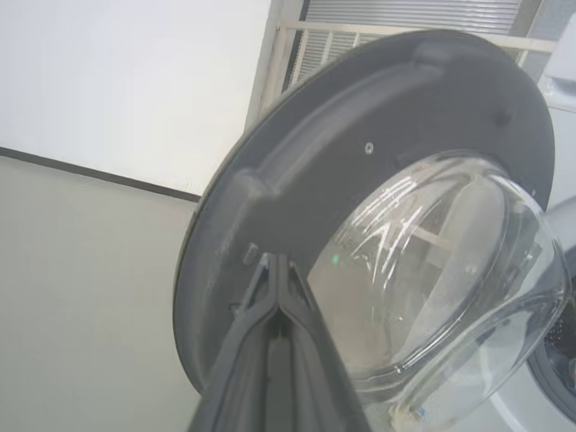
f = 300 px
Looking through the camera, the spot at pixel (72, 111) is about 1.23 m away.
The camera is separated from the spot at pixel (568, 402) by 0.42 m.
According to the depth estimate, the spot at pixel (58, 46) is 1.13 m from the camera.
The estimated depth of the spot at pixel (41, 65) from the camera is 1.15 m.
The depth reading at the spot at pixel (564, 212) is 0.40 m.
